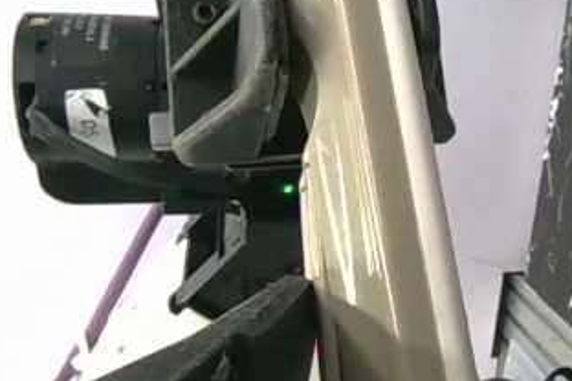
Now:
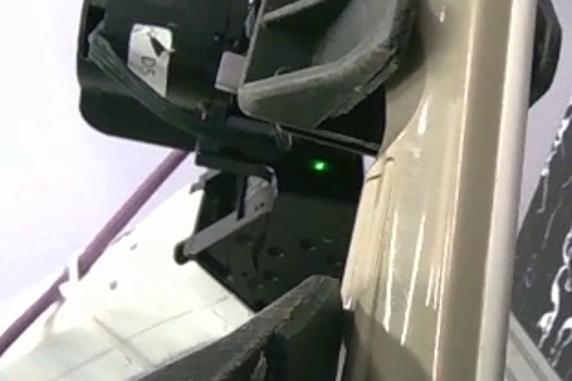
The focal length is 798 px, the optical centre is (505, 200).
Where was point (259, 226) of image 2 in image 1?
[240, 260]
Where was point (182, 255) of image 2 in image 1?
[175, 305]
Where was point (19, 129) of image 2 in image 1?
[30, 222]
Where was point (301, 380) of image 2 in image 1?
on the gripper
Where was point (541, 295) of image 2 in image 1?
[567, 276]
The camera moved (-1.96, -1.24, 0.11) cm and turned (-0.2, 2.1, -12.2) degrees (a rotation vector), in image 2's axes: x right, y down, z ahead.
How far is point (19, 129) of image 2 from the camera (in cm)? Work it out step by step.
Same point in image 1: (30, 222)
Lens distortion: too large to triangulate
Depth by eye ≈ 66.0 cm
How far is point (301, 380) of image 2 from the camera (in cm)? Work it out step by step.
Same point in image 1: it moves with the camera, so can't triangulate
Depth by eye ≈ 11.7 cm
